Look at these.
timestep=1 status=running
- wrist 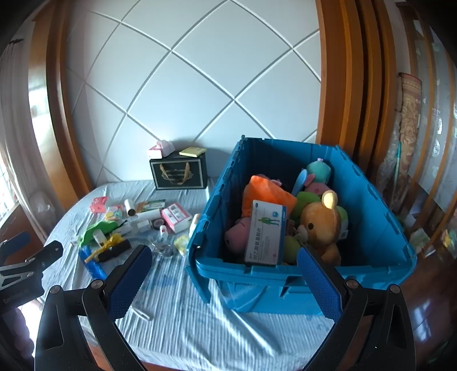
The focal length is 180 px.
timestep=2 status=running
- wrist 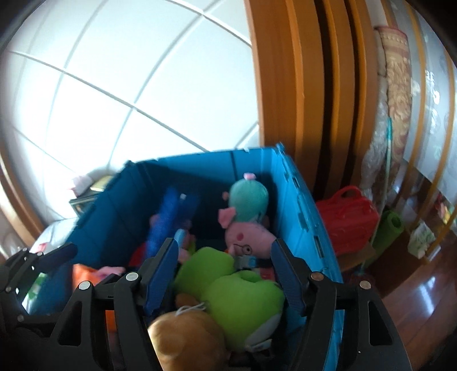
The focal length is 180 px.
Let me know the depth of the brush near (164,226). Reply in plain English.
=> Around 27.2 cm.
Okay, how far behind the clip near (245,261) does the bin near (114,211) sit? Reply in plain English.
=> The bin near (114,211) is farther by 5.9 cm.
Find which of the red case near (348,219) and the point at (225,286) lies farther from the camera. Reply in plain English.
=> The red case near (348,219).
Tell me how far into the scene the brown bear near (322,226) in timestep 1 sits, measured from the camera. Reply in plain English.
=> The depth is 31.3 cm.
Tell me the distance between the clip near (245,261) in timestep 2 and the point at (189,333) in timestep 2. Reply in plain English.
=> I get 16.5 cm.
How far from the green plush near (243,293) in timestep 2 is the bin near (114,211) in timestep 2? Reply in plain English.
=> It's about 31.4 cm.
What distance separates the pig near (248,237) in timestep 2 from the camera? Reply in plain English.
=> 34.5 cm.
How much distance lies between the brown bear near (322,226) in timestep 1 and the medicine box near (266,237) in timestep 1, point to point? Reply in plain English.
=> They're about 12.3 cm apart.
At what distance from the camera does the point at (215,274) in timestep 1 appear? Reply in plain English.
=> The camera is 22.3 cm from the point at (215,274) in timestep 1.
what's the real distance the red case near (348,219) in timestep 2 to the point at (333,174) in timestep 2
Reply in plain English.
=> ~19.6 cm
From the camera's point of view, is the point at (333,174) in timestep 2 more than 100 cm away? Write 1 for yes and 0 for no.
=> 0
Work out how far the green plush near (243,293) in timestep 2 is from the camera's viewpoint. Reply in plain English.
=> 21.8 cm from the camera.
